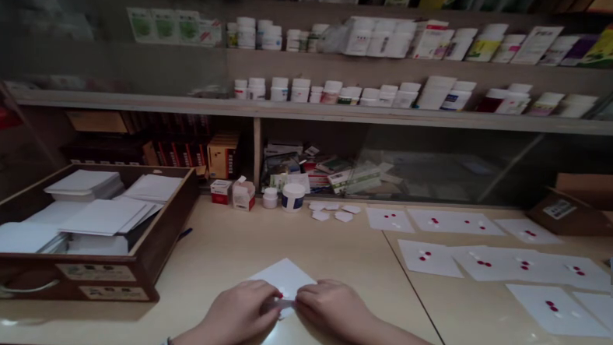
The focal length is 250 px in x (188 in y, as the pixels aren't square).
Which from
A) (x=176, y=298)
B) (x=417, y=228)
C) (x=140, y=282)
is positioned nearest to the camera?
(x=140, y=282)

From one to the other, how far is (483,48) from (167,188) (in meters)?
0.754

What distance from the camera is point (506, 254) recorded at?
1.880 ft

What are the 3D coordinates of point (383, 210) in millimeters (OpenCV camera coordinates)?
(195, 132, 665)

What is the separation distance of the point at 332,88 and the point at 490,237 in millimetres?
576

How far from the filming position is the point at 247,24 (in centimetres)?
47.6

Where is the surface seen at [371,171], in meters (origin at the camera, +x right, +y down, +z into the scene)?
(0.164, -0.003, 0.666)

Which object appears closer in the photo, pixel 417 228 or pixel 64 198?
pixel 64 198

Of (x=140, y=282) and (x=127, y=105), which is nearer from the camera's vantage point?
(x=140, y=282)

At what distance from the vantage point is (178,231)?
1.553 feet

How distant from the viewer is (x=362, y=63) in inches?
20.46

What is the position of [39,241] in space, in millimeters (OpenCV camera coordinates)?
(-431, 148, 338)

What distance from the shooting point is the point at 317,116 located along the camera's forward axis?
0.513 metres

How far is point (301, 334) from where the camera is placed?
1.122 ft

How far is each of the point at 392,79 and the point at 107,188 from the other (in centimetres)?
69.9

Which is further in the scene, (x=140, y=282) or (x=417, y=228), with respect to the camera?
(x=417, y=228)

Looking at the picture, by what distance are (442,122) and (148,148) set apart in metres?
0.696

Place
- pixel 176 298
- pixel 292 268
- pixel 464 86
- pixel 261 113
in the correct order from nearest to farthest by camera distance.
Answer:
1. pixel 176 298
2. pixel 292 268
3. pixel 261 113
4. pixel 464 86

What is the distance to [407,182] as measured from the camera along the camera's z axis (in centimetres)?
78.8

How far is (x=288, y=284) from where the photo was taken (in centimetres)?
41.3

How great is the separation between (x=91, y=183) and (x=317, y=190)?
1.777 ft

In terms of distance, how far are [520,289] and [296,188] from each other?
0.481 m

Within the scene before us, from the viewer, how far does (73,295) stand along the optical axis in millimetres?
315
